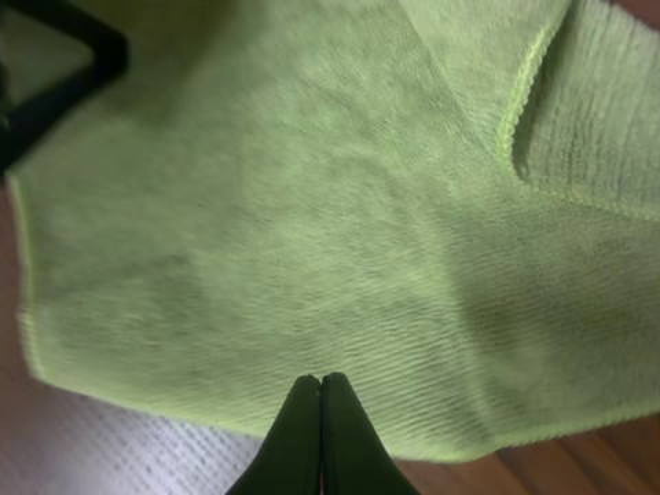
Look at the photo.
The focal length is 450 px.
**The surface at [657, 336] — depth?**
14.6 centimeters

**The surface at [238, 257] — depth?**
17.1 centimeters

**The surface at [186, 147] — depth?**
17.8 centimeters

**The surface at [158, 259] — depth?**
17.7 centimeters

